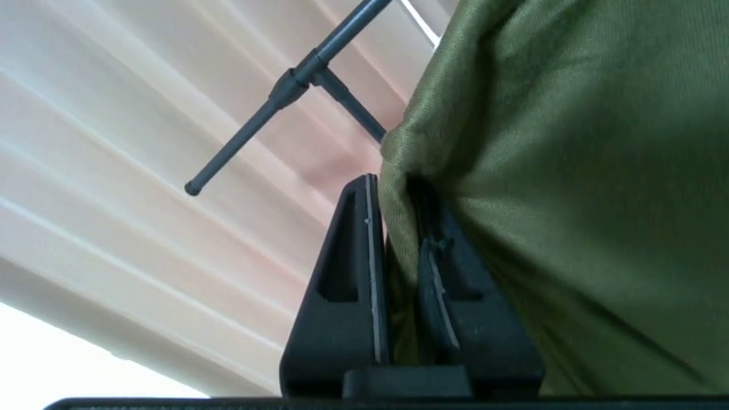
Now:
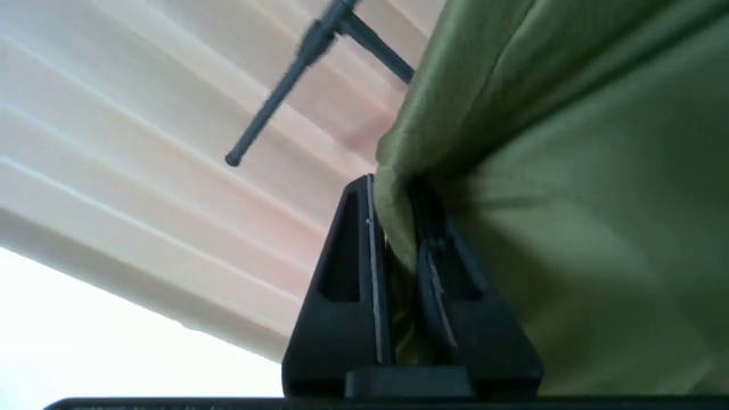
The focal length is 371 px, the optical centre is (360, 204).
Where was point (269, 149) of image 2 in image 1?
[234, 181]
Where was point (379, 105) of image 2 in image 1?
[343, 145]
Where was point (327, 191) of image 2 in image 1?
[288, 224]
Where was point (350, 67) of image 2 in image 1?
[318, 109]
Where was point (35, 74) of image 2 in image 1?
out of view
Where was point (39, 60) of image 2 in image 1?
out of view
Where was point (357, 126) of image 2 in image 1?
[321, 164]
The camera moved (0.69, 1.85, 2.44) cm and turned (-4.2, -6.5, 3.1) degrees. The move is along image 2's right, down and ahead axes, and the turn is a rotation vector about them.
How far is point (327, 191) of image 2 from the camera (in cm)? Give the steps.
Match in image 1: (288, 224)
Lens distortion: small
Without the rotation = (288, 224) rotated by (4.2, 6.5, -3.1) degrees = (331, 199)
Shift in y = 199 - 191 = 8 px, too small to triangulate
Depth by eye ~ 84.2 cm
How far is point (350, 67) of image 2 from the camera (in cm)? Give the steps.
Match in image 1: (318, 109)
Lens distortion: small
Without the rotation = (318, 109) rotated by (4.2, 6.5, -3.1) degrees = (354, 82)
Shift in y = 82 - 67 = 15 px
Pixels from centre = 82 - 204 = -122 px
Depth = (focal length * move down - pixels from centre * move ahead) / shift = (371 * 1.85 - (-122) * 2.44) / 15 = (686.35 - (-297.68)) / 15 = 984.03 / 15 = 65.6 cm
